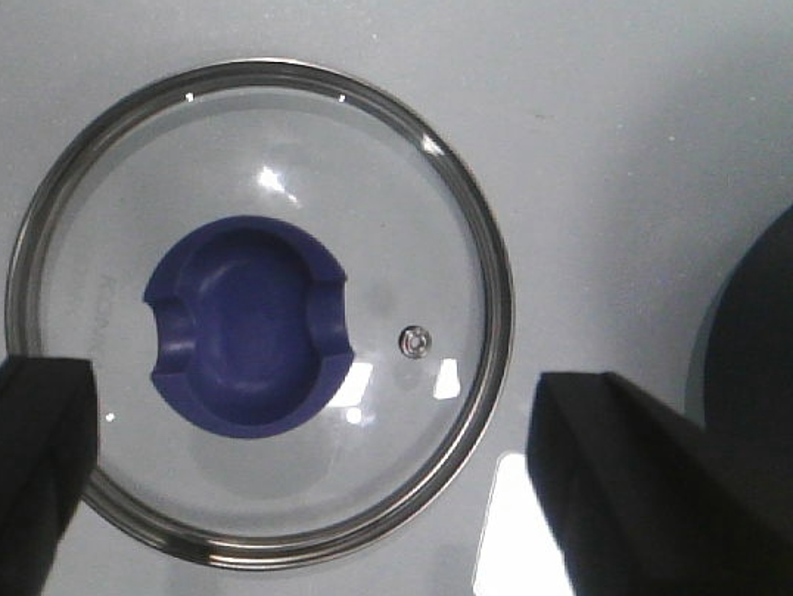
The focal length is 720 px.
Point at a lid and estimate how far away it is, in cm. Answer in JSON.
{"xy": [267, 254], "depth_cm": 20.5}
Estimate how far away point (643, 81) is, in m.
0.258
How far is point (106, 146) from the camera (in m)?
0.254
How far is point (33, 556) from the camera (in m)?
0.078
